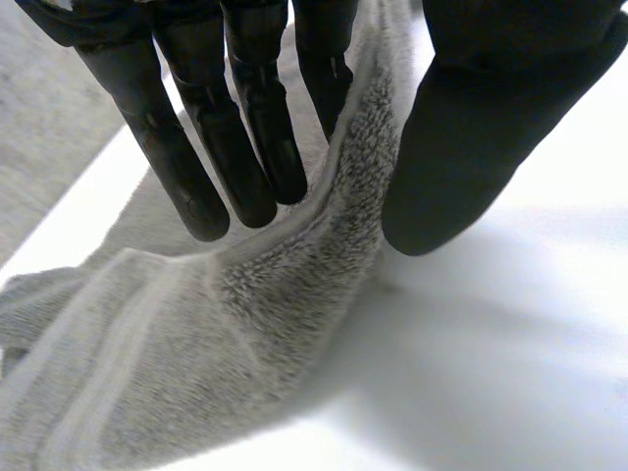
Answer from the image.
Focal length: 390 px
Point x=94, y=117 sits 27 in from the camera.
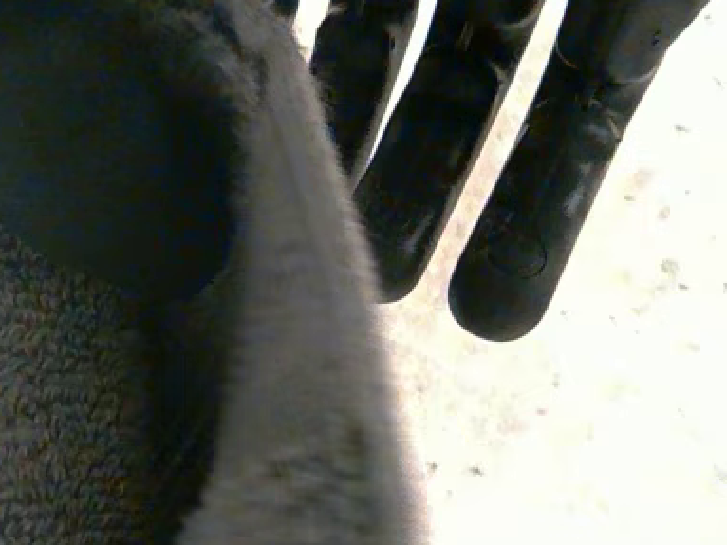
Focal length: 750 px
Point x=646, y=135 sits 27 in from the camera.
